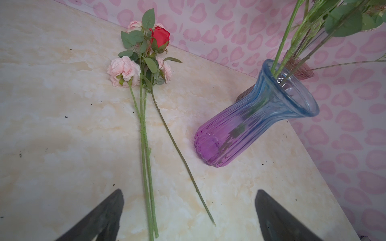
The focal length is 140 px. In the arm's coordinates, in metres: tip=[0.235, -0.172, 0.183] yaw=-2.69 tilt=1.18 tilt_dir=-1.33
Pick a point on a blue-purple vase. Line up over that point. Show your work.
Blue-purple vase: pixel (240, 133)
Where the gripper would land: (137, 218)
Offset right in the picture ≈ 0.134 m
Offset up in the picture ≈ 0.114 m
Picture right, in the arm's axes = (cos(yaw), sin(yaw)) = (cos(-2.69), sin(-2.69)) = (-0.900, -0.436)
Picture up, in the arm's axes = (-sin(yaw), cos(yaw)) = (0.436, -0.900)
Move = offset right × picture right + offset up × picture up = 0.134 × (-0.900, -0.436) + 0.114 × (0.436, -0.900) = (-0.071, -0.161) m
Goal = tip + move = (0.235, -0.172) + (-0.071, -0.161) = (0.164, -0.333) m
Length of the move = √((-0.071)² + (-0.161)²) = 0.176 m
Lined up to begin with (within 0.02 m)? 0.176 ≥ 0.02, so no
